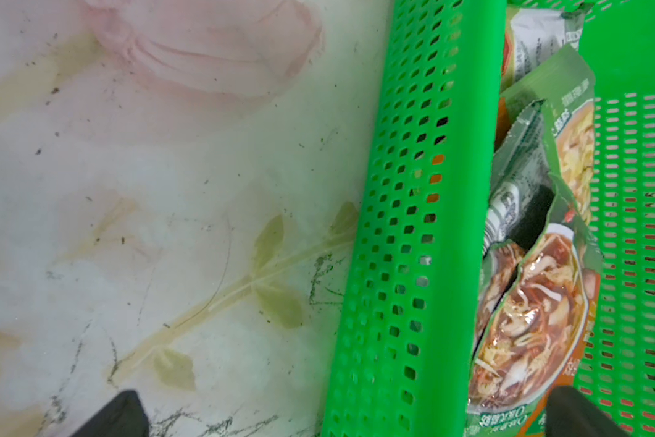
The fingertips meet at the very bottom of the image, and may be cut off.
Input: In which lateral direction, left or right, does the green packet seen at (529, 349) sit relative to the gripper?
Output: right
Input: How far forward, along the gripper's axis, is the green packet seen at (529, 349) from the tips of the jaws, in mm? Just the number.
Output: 95
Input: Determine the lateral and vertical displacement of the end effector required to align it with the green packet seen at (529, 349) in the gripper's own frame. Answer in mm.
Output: right 97, down 87
